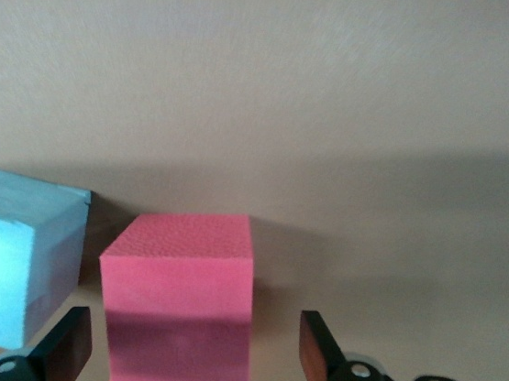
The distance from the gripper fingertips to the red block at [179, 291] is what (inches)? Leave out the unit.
1.6
